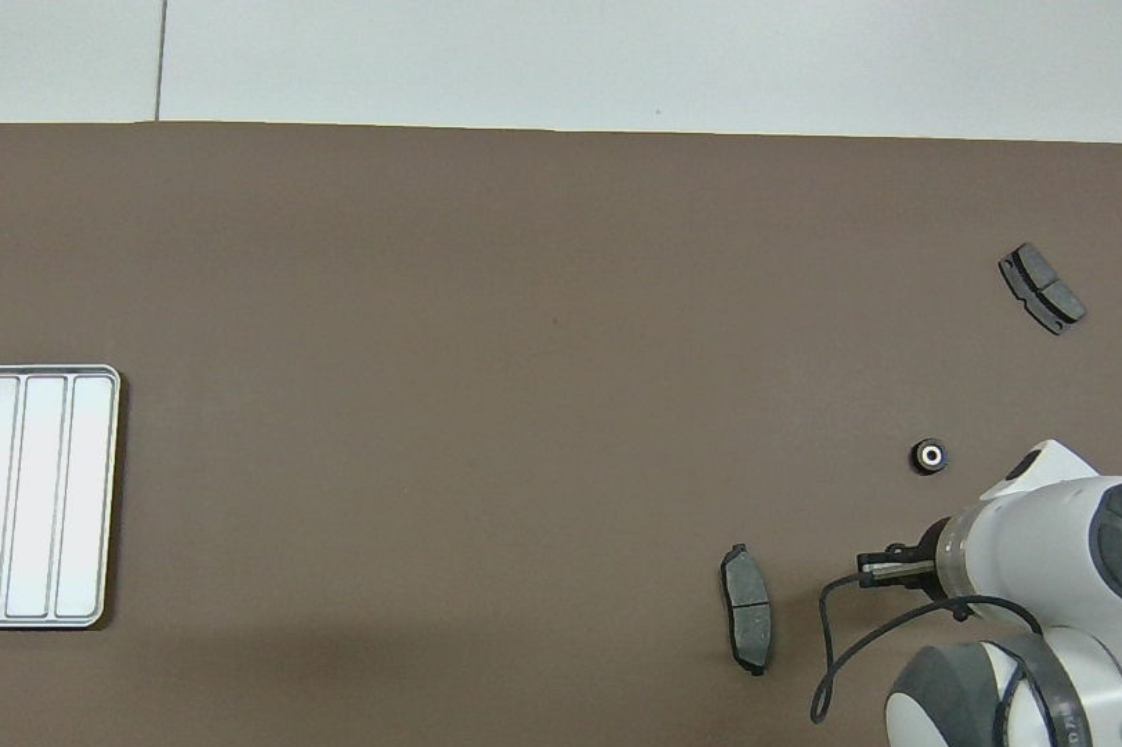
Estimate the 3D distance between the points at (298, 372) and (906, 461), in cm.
57.9
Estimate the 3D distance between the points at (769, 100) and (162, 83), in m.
0.60
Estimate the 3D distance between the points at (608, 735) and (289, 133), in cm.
65.2
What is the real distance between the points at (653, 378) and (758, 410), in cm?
10.4
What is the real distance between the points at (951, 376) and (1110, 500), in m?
0.41
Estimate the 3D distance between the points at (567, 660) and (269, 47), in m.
0.67
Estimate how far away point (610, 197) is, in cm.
92.3
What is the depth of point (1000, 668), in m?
0.53
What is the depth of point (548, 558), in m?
0.87
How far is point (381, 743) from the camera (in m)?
0.85
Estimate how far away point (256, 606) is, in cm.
86.2
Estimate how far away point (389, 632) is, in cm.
86.0
